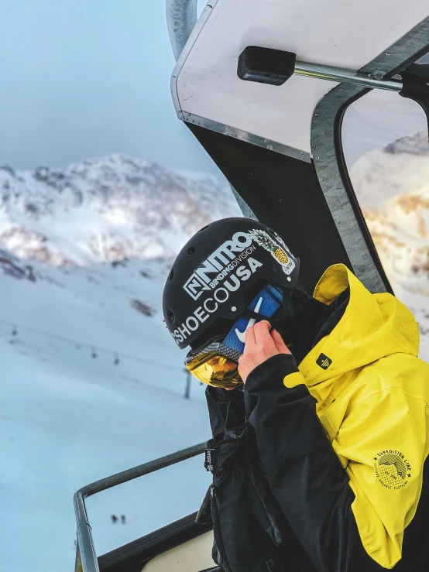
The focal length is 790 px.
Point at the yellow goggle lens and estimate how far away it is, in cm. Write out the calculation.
Position in the image: (215, 370)
Edge pixels: (186, 364), (241, 380)
Span in pixels = √((241 - 186)² + (380 - 364)²) = 57 px
Actual span ≈ 10.7 cm
Distance = focal length × actual span / span in pixels = 790 × 10.7 / 57 = 148.3 cm
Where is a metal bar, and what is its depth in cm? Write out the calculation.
Position in the image: (141, 470)
Edge pixels: (77, 494), (204, 446)
Span in pixels = √((204 - 77)² + (494 - 446)²) = 136 px
Actual span ≈ 34.5 cm
Distance = focal length × actual span / span in pixels = 790 × 34.5 / 136 = 200.4 cm
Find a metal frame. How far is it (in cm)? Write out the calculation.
Position in the image: (348, 76)
Edge pixels: (295, 67), (402, 84)
Span in pixels = √((402 - 295)² + (84 - 67)²) = 108 px
Actual span ≈ 24.4 cm
Distance = focal length × actual span / span in pixels = 790 × 24.4 / 108 = 178.5 cm
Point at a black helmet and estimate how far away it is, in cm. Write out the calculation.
Position in the image: (223, 275)
Edge pixels: (166, 320), (277, 234)
Span in pixels = √((277 - 166)² + (320 - 234)²) = 140 px
Actual span ≈ 26.1 cm
Distance = focal length × actual span / span in pixels = 790 × 26.1 / 140 = 147.3 cm
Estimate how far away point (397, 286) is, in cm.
221.4
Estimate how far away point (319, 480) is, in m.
1.252
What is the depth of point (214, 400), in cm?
155.9
